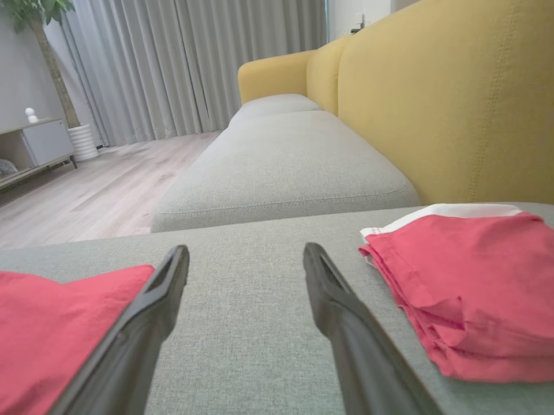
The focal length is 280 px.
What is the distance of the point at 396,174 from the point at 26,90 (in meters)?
3.369

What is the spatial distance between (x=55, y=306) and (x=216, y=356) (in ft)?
0.416

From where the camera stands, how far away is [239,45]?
3231 millimetres

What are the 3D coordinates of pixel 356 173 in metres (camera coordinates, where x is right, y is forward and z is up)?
(0.156, 0.594, 0.066)

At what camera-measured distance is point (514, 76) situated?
444mm

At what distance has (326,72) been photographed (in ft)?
5.329

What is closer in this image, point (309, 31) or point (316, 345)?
point (316, 345)

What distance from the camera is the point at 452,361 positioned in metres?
0.162

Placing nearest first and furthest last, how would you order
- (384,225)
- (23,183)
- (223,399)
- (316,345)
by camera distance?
(223,399) → (316,345) → (384,225) → (23,183)

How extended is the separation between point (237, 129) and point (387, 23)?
1.960ft

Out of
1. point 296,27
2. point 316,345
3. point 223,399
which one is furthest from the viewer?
point 296,27

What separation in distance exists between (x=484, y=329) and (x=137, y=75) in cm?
393.5

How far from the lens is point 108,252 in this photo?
1.149ft

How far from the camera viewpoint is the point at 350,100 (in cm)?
124.4

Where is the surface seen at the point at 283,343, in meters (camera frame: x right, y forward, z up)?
(0.005, 0.194, -0.096)

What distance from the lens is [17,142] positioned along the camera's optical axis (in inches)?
80.25

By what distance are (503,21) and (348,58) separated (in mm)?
877

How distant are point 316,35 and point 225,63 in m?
1.028

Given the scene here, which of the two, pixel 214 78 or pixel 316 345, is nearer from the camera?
pixel 316 345

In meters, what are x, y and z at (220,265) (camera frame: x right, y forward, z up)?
(-0.060, 0.290, -0.061)

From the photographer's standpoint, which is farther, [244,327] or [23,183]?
[23,183]

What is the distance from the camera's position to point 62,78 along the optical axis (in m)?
2.848

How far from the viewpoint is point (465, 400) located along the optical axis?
15.7 cm
